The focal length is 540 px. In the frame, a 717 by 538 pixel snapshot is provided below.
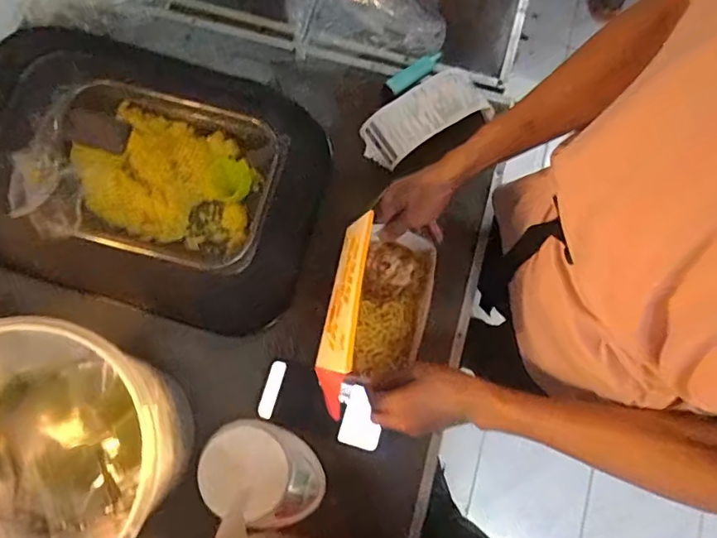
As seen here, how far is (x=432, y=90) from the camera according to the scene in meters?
0.75

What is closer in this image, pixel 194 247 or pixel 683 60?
pixel 683 60

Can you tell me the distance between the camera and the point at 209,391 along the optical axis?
2.228 ft

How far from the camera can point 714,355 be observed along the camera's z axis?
36.8cm

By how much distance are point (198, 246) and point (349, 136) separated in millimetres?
262

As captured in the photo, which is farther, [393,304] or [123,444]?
[393,304]

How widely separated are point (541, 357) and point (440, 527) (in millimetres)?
288

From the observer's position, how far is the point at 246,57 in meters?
0.80

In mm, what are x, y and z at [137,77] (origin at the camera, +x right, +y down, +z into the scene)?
(-295, -256, 725)

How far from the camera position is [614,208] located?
1.280ft

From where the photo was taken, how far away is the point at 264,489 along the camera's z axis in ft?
2.15

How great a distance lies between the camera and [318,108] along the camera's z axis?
78.2cm

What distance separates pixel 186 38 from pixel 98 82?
15.8 centimetres

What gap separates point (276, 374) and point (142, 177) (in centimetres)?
32.0

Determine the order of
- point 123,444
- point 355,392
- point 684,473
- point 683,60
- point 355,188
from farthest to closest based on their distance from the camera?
point 355,188
point 355,392
point 123,444
point 684,473
point 683,60

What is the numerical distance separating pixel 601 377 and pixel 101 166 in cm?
65.3

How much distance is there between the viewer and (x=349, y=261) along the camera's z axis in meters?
0.61

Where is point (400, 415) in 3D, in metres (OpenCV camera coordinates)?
(0.045, 0.159, 0.591)

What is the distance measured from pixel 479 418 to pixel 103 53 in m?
0.65

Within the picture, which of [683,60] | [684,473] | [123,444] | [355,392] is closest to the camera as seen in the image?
[683,60]

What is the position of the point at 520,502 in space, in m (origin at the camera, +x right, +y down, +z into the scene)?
(0.416, 0.601, 1.397)

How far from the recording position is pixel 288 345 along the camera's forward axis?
0.72m

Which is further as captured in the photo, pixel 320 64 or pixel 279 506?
pixel 320 64
